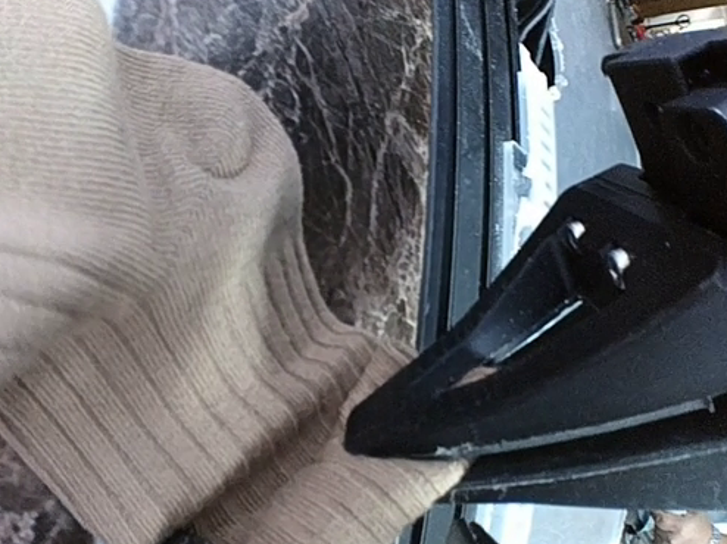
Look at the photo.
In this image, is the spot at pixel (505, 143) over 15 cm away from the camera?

yes

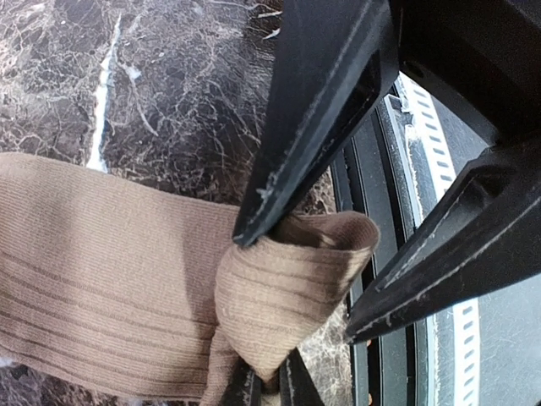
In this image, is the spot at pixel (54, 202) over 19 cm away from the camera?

no

